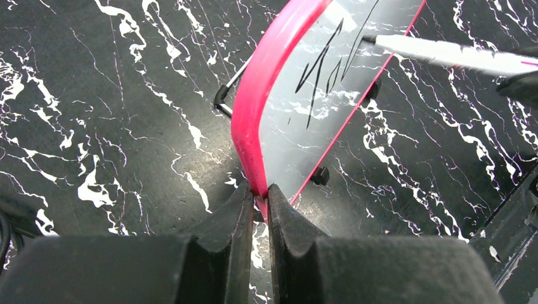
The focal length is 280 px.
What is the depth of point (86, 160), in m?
0.29
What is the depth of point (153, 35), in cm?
33.4
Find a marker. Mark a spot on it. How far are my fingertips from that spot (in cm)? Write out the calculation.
Where the fingertips would meet: pixel (259, 187), depth ~ 14.9 cm
Marker: pixel (445, 54), depth ~ 12.8 cm
Forward = object depth - fingertip depth = 12.8 - 14.9 = -2.1 cm
Right of the fingertips ~ 8.8 cm
Down from the fingertips ~ -6.5 cm
Distance = sqrt(forward**2 + right**2 + down**2) = sqrt((-2.1)**2 + 8.8**2 + (-6.5)**2) = 11.1 cm
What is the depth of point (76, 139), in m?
0.29
